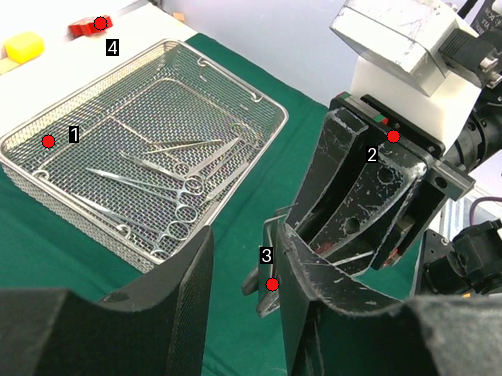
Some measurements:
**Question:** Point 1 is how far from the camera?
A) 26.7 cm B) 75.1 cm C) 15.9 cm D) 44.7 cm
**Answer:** D) 44.7 cm

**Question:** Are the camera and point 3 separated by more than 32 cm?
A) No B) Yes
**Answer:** A) No

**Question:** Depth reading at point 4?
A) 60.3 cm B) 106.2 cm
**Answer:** A) 60.3 cm

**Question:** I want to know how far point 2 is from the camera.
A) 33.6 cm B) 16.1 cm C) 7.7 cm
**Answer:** B) 16.1 cm

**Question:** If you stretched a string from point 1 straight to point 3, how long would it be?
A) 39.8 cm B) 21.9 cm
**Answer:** A) 39.8 cm

